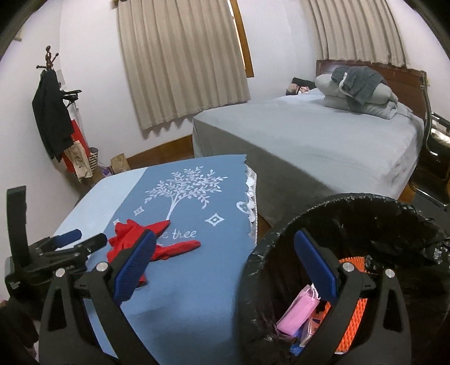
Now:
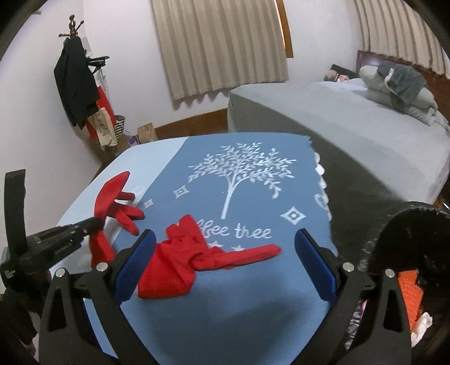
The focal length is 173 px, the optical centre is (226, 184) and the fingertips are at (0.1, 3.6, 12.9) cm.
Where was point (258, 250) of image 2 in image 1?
[183, 243]
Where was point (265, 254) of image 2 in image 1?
[187, 246]
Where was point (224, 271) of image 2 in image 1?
[162, 261]
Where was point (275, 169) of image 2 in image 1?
[208, 186]
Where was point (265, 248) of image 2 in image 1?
[188, 242]
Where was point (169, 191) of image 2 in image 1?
[130, 211]
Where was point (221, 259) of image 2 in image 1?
[159, 251]
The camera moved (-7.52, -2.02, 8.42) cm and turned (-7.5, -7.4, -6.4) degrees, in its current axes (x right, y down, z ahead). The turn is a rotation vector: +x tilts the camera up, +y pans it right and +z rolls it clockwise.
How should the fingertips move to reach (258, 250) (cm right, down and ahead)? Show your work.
Same point in image 1: (183, 243)
Lens distortion: too large to triangulate
Estimated depth ≈ 17.3 cm
Right of the camera ≈ 3.5 cm
Down from the camera ≈ 7.0 cm
From the fingertips = (right, down, depth) − fingertips = (3.5, 7.0, 17.3) − (0.1, 3.6, 12.9) = (3.4, 3.4, 4.4) cm
Between the fingers? no
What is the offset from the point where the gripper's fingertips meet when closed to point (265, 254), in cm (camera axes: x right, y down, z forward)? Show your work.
Same point in image 1: (187, 246)
Lens distortion: too large to triangulate
Estimated depth ≈ 17.0 cm
Right of the camera ≈ 4.2 cm
Down from the camera ≈ 7.4 cm
From the fingertips = (right, down, depth) − fingertips = (4.2, 7.4, 17.0) − (0.1, 3.6, 12.9) = (4.1, 3.8, 4.1) cm
Between the fingers? no
